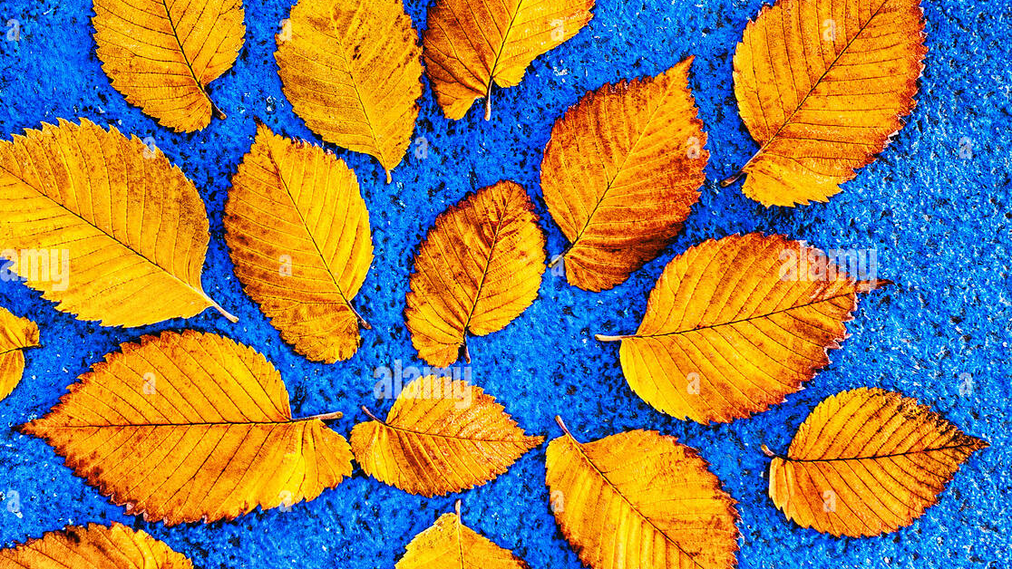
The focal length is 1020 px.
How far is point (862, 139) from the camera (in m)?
0.289
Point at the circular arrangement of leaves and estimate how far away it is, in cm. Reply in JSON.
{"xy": [443, 432], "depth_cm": 28.4}
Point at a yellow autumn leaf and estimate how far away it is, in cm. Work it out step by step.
Location: (192, 430)
Edge pixels: (26, 423), (351, 456)
Span in pixels = sqrt((351 - 26)**2 + (456 - 423)**2) = 327 px
Real span ~ 8.9 cm
Depth = focal length * real span / span in pixels = 1020 * 8.9 / 327 = 27.8 cm
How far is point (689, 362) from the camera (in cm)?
28.6
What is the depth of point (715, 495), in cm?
28.6
